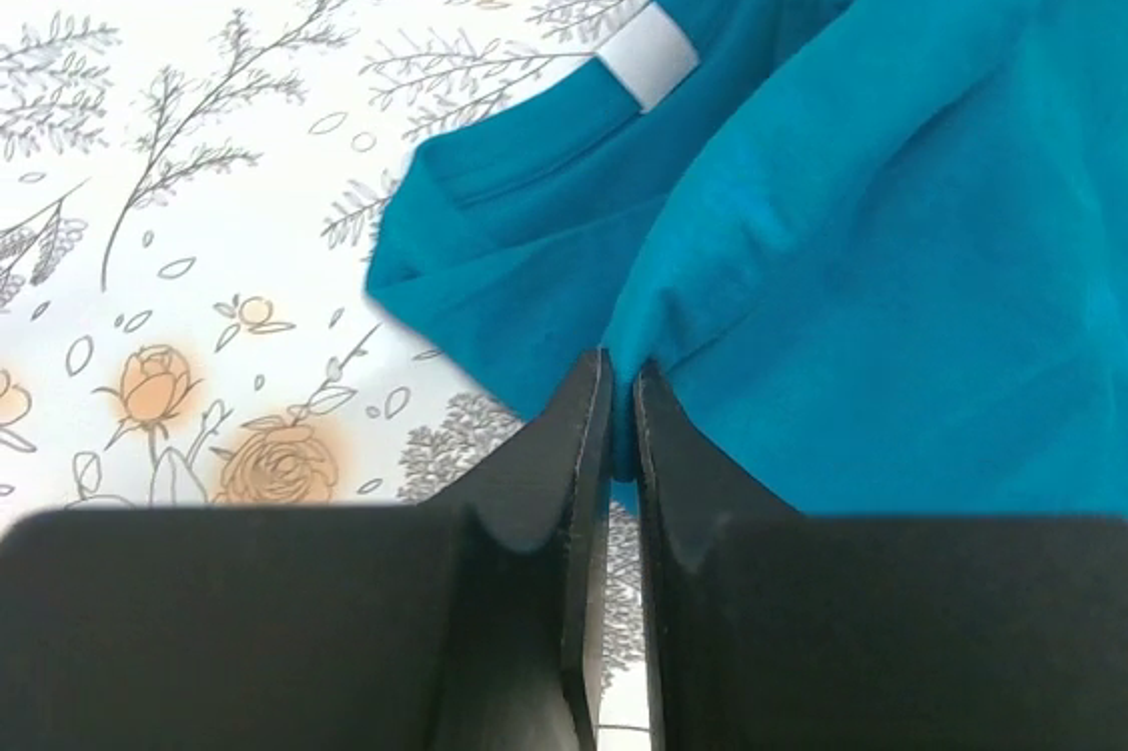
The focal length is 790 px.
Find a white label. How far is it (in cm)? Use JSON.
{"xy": [652, 55], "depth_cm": 23.8}
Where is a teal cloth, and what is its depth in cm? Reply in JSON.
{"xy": [924, 241], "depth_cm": 19.4}
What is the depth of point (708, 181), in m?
0.16
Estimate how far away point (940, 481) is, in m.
0.19
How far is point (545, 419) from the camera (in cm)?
10.8
